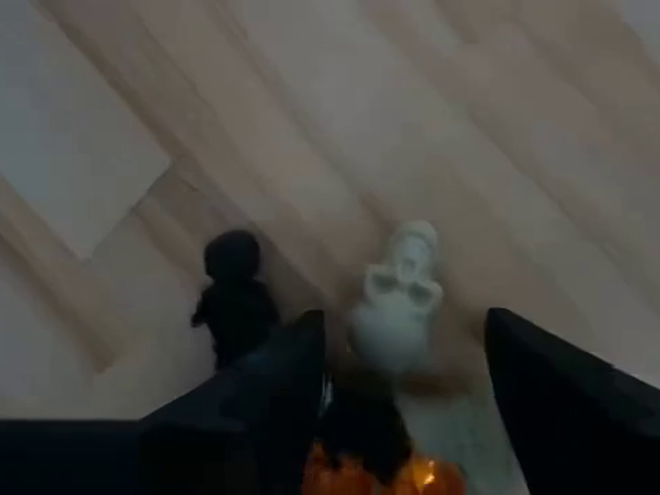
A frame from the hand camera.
the spot at <422, 318> or the spot at <220, 190> nearer to camera
a: the spot at <220, 190>
b: the spot at <422, 318>
-> b
How far would I have to move to get from the spot at <583, 391> to the spot at <374, 268> in a straight line?
a: 0.9 inches
b: 1.3 inches
c: 2.9 inches
d: 1.9 inches
-> d
From the viewpoint of this shot, is the spot at <201, 268> under 11 inches away?
a: No
b: Yes
-> b
Depth reading at the spot at <392, 330>?
a: 5.7 inches
b: 8.5 inches
c: 3.8 inches
-> c
How far off is the spot at <374, 268> from whoever took this picture?
a: 7.9 inches
b: 3.9 inches
-> b
